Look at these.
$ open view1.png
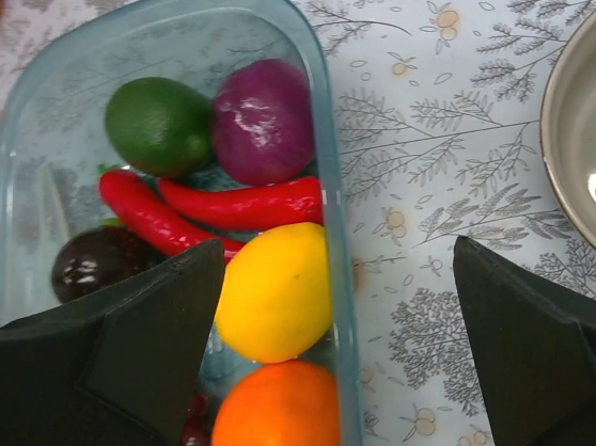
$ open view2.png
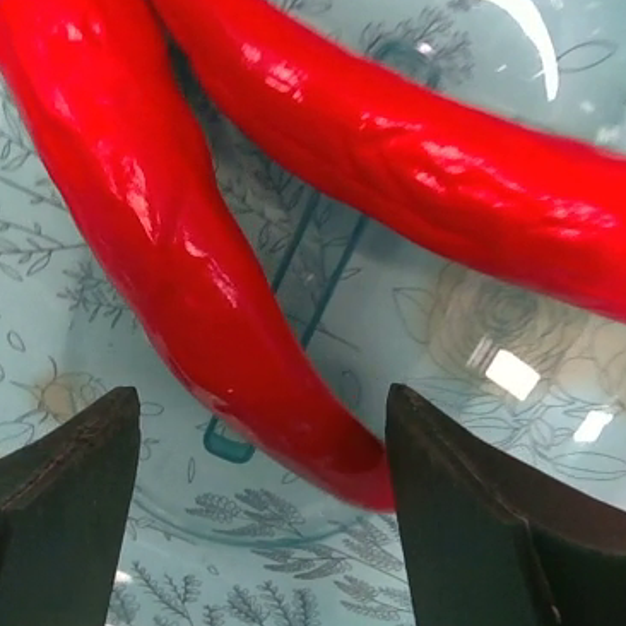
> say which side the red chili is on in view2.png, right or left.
left
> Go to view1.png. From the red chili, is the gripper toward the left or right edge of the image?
right
